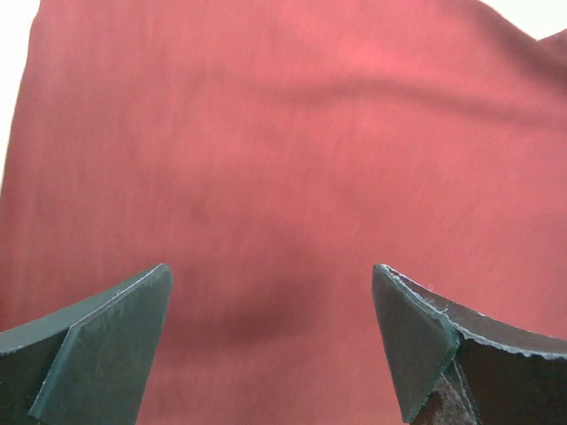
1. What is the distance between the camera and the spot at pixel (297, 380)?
About 0.195 metres
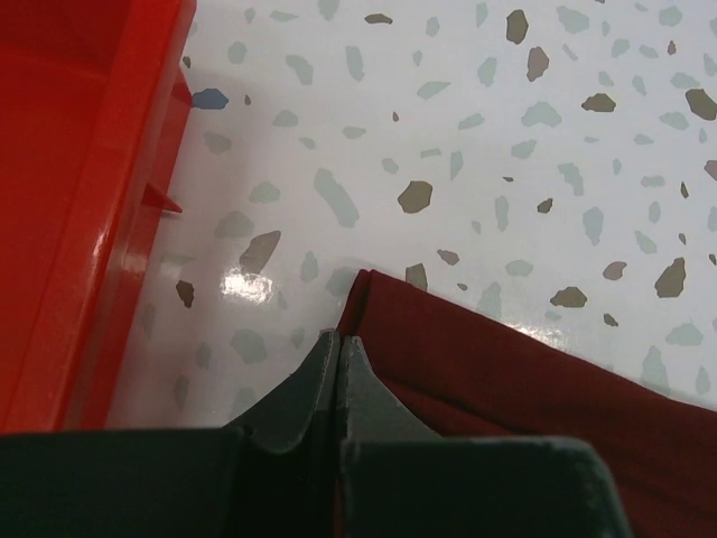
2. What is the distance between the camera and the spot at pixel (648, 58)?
About 0.239 metres
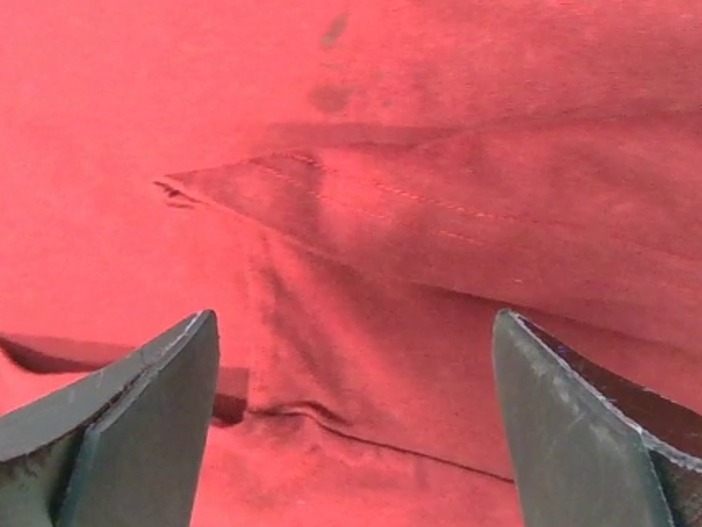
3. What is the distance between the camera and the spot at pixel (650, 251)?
About 0.157 metres
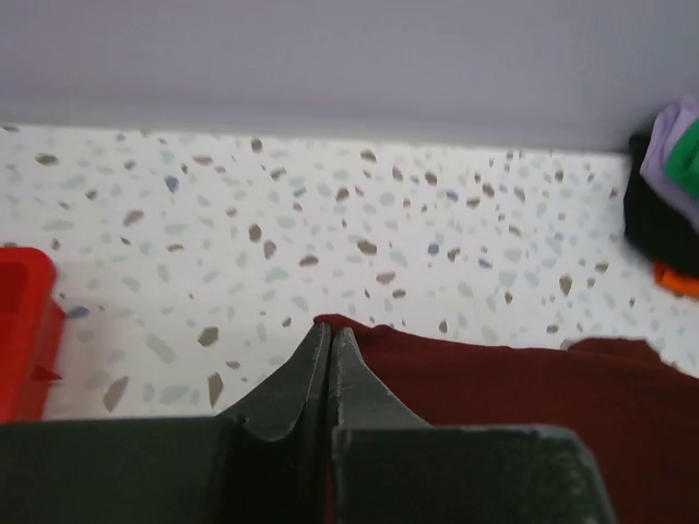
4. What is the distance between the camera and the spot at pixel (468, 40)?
About 0.447 metres
